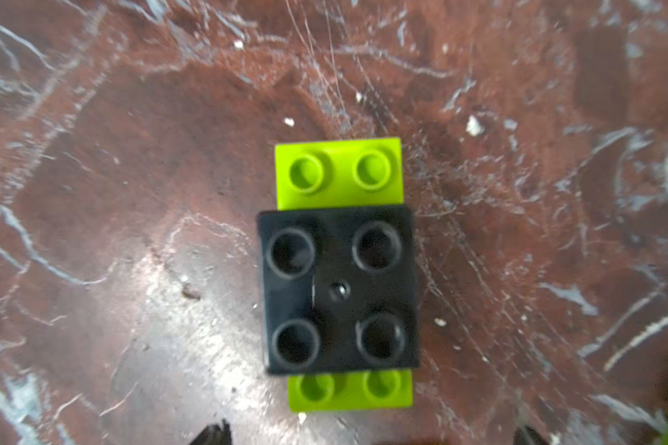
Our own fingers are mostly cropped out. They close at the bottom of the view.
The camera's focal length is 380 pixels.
What planar nudge makes the fingers point straight at the black square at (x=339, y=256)? (Unit: millimeters) 6 mm to the left / 50 mm up.
